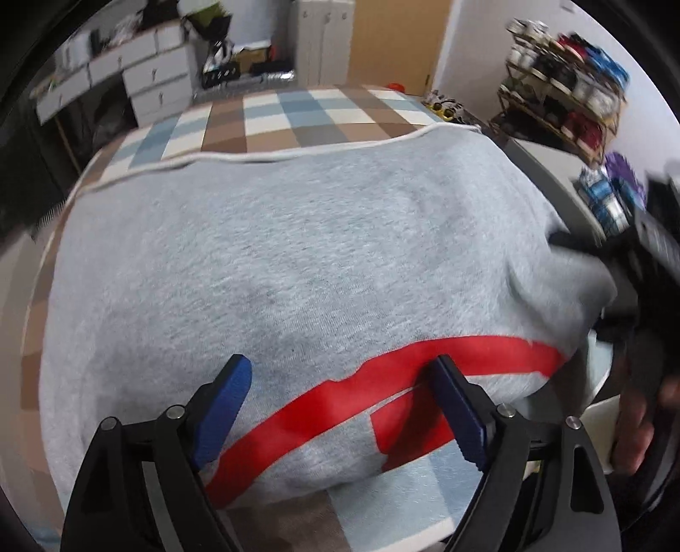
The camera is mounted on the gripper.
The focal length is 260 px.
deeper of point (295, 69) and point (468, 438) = point (295, 69)
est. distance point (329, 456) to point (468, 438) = 6.8 centimetres
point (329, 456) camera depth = 11.0 centimetres
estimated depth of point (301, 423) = 11.2 centimetres
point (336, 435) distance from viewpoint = 11.1 centimetres
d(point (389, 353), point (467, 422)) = 5.7 centimetres
